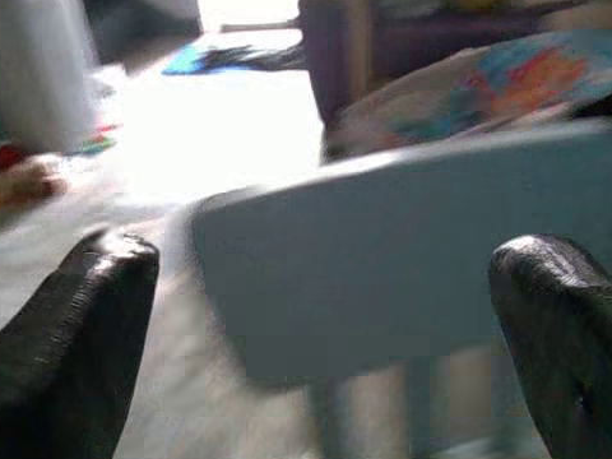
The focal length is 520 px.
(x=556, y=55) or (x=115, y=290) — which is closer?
(x=115, y=290)

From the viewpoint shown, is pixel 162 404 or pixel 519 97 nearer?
pixel 162 404

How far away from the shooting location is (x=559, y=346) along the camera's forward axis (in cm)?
8.0

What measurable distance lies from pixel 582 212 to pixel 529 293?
0.367m

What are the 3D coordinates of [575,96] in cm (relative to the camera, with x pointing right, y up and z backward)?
(54.5, 26.9, -106.0)

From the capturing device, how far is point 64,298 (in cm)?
7.2

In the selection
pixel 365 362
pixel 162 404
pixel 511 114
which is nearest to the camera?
pixel 365 362

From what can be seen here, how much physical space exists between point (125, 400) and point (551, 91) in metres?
1.239

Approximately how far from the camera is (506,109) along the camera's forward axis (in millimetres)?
1185

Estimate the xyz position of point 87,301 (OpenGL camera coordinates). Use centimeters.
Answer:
(-3.1, -1.0, -7.3)

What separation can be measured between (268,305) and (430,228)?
135 millimetres

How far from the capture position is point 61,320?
6.8 centimetres

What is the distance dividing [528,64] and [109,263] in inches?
51.85

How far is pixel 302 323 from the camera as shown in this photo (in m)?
0.404

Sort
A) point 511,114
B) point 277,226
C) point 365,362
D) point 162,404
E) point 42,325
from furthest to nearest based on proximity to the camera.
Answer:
point 511,114, point 162,404, point 365,362, point 277,226, point 42,325

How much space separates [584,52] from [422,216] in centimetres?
99.8

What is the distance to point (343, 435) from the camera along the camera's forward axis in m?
0.473

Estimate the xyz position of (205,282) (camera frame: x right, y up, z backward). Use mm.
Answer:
(-74, -39, -379)

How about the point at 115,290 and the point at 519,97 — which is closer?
the point at 115,290

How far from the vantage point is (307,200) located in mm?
370

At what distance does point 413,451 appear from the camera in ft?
1.606

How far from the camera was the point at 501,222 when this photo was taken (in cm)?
40.1

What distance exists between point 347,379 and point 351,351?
42mm
